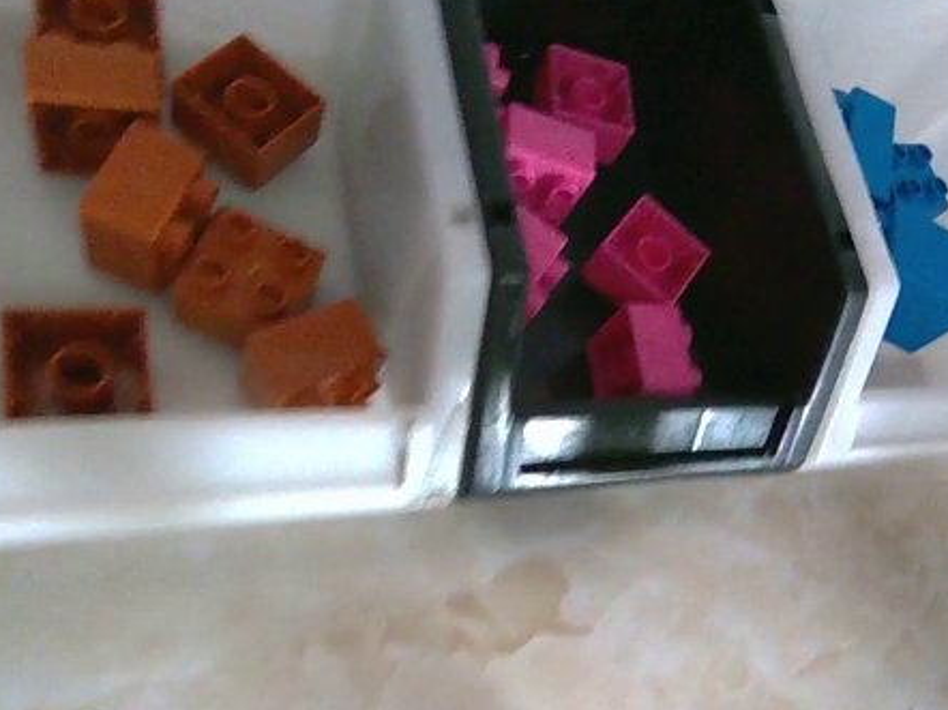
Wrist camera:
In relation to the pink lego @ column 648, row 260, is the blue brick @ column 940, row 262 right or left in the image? right
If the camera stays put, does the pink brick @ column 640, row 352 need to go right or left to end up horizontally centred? left
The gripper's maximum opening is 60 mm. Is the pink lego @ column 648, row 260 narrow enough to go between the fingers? yes
